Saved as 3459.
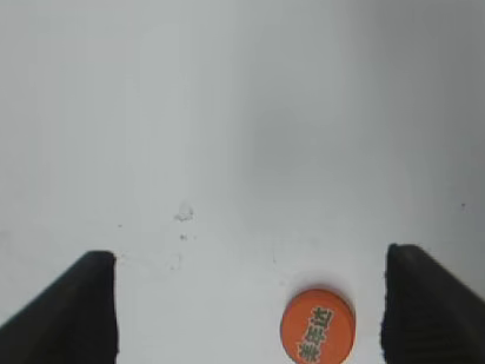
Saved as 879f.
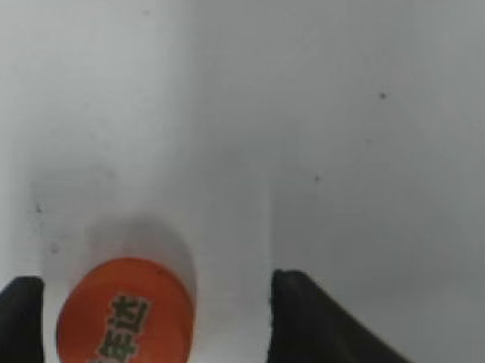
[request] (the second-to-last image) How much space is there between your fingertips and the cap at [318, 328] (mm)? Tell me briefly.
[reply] That's about 109 mm.
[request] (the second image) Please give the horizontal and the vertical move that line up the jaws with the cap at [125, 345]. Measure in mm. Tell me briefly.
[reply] Needs 7 mm left and 3 mm down to point at the cap at [125, 345].
